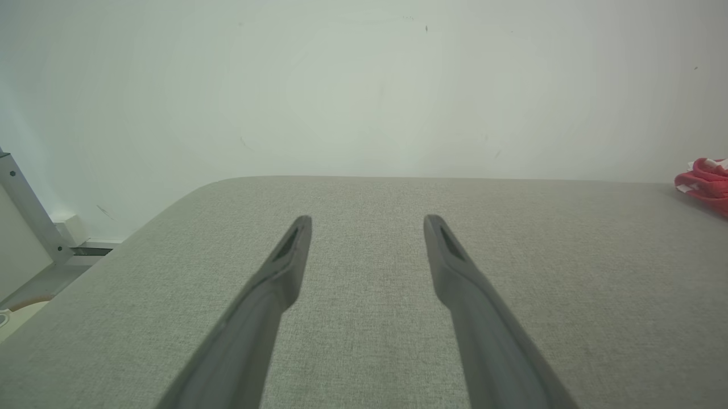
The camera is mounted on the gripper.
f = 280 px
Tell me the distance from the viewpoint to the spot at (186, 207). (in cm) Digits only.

43

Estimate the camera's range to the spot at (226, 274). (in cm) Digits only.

28

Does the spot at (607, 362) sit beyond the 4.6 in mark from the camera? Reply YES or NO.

YES.

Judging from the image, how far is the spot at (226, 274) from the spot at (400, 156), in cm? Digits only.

49

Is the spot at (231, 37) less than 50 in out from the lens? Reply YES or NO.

YES.

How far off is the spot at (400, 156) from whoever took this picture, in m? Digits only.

0.66

